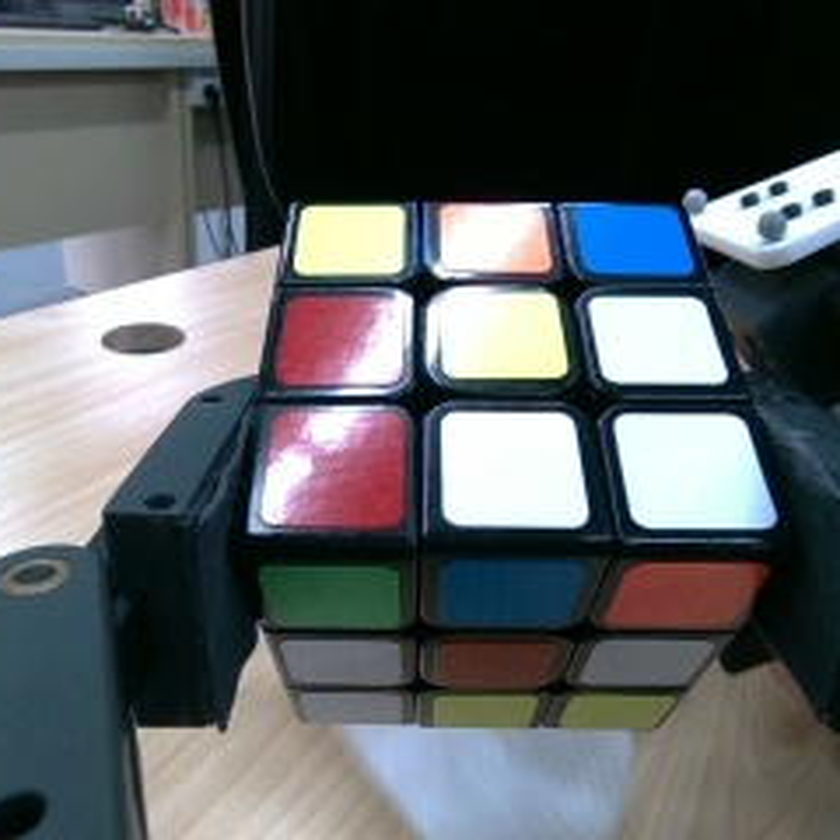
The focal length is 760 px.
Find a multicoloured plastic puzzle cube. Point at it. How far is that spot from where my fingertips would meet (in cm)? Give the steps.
Where the fingertips would meet: at (479, 433), depth ≈ 11.2 cm
Multicoloured plastic puzzle cube: at (512, 512), depth ≈ 8.0 cm
Ahead = object depth - fingertip depth = 8.0 - 11.2 = -3.2 cm
Right of the fingertips ≈ 0.1 cm
Down from the fingertips ≈ 0.8 cm
Distance = √(ahead² + right² + down²) = √((-3.2)² + 0.1² + 0.8²) = 3.3 cm
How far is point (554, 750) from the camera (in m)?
0.228
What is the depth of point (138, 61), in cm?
167.6
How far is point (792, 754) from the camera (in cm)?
23.4
